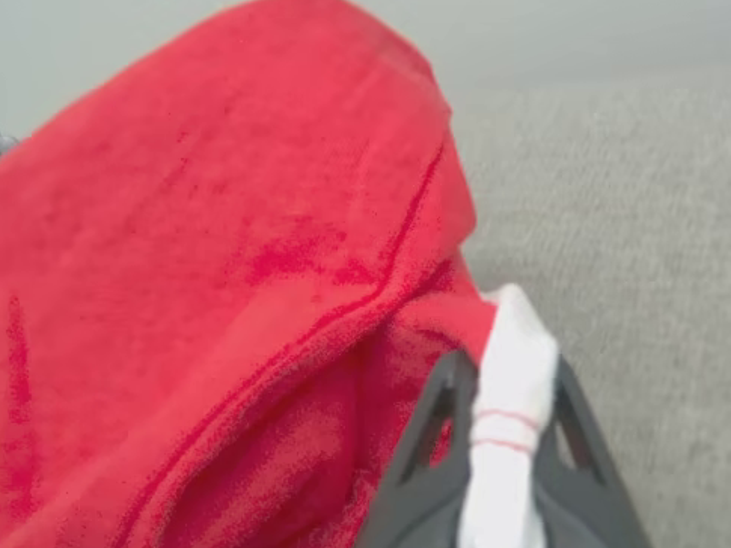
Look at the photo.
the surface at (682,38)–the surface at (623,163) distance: 36.4 centimetres
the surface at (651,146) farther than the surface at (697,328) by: 7.5 centimetres
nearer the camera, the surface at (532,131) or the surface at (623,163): The surface at (623,163)
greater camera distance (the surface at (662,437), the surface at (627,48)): The surface at (627,48)
